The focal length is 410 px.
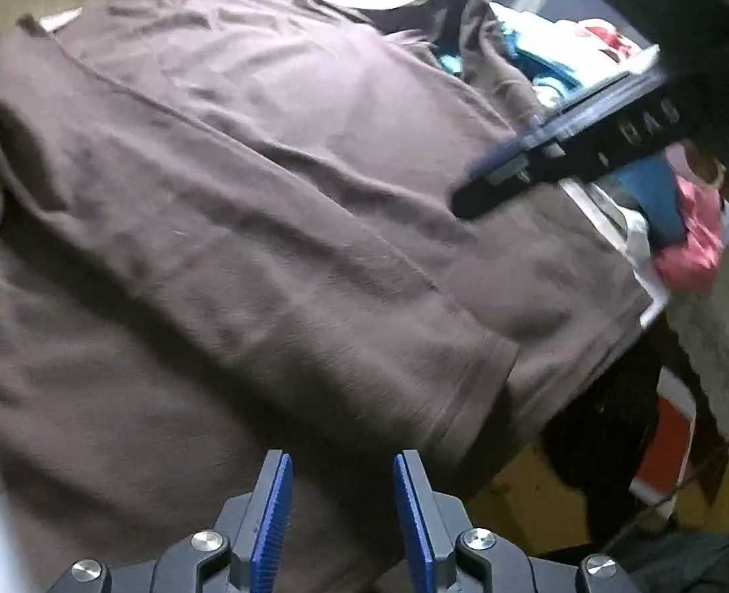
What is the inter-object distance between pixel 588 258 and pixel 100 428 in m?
0.319

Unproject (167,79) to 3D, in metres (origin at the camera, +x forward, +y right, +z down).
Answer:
(0.258, -0.145, -0.170)

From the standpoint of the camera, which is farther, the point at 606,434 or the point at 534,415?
the point at 606,434

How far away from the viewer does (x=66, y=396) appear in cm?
12.9

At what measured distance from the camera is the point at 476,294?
221mm

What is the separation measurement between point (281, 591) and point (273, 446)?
56 millimetres

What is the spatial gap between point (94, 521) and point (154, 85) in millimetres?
285

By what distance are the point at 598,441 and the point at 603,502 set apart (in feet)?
0.443

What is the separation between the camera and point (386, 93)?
328 mm

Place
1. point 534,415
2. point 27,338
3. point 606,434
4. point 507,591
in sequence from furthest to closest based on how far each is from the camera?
point 606,434 → point 534,415 → point 27,338 → point 507,591

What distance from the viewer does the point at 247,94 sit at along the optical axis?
0.879 ft

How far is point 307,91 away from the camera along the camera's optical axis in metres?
0.291

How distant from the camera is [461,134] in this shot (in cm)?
32.3

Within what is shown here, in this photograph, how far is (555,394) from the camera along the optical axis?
20.3 centimetres

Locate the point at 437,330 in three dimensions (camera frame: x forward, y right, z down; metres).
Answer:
(0.187, 0.034, 0.015)

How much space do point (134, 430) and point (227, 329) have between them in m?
0.056

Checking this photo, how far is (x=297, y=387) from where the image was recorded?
15.7cm

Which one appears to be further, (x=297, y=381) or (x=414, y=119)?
(x=414, y=119)

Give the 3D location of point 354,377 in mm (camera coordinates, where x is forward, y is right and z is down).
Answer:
(158, -4, 31)

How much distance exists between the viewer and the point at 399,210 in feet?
0.782

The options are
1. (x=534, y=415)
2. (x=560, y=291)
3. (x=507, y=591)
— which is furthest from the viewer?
(x=560, y=291)

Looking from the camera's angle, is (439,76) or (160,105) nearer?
(160,105)

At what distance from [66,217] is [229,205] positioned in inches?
3.51
